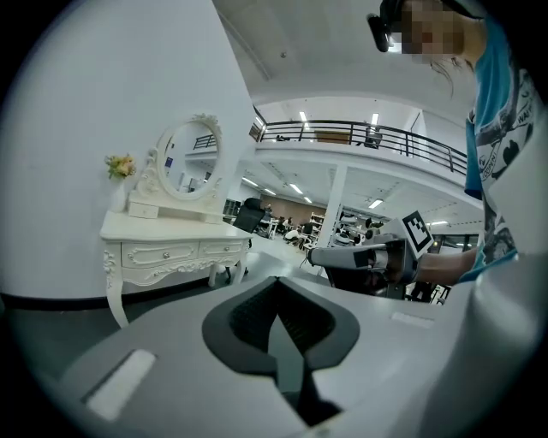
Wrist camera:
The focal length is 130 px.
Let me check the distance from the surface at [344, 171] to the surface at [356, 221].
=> 1.061 meters
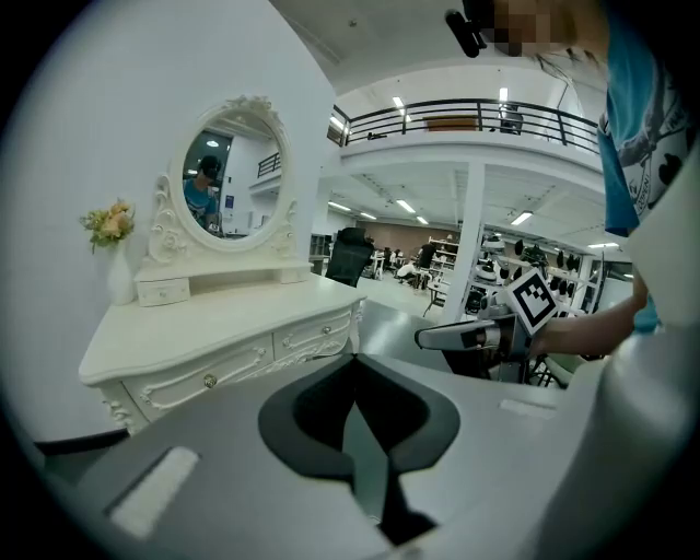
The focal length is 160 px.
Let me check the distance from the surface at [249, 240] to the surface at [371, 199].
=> 4.465 meters
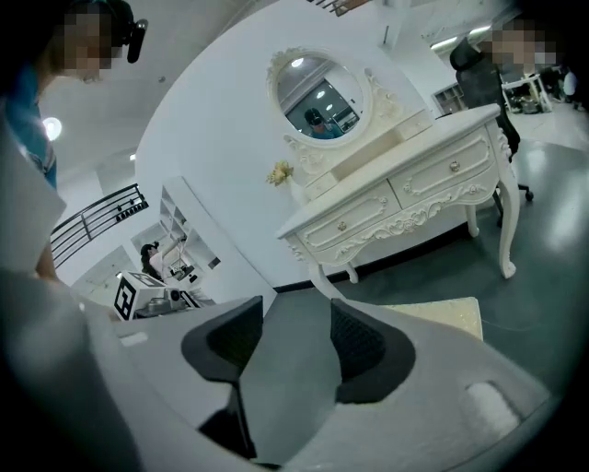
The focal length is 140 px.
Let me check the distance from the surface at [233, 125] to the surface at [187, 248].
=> 1.704 meters
